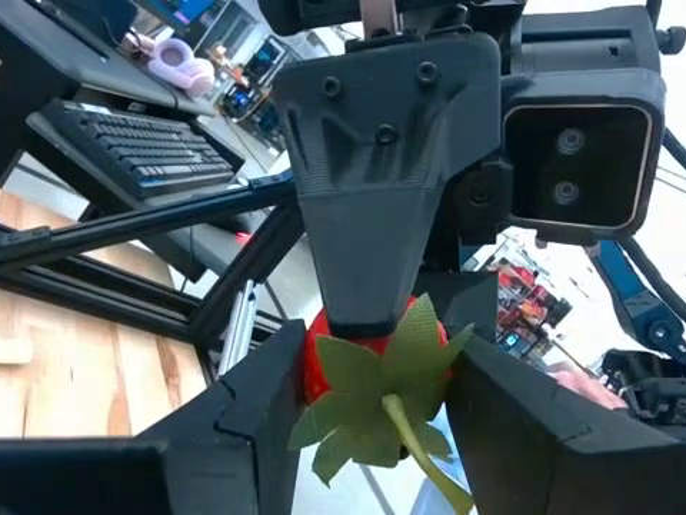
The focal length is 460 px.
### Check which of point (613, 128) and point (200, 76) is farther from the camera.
point (200, 76)

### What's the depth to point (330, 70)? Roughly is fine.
around 117 mm

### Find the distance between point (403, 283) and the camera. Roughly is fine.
around 90 mm

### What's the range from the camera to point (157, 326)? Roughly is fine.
around 502 mm

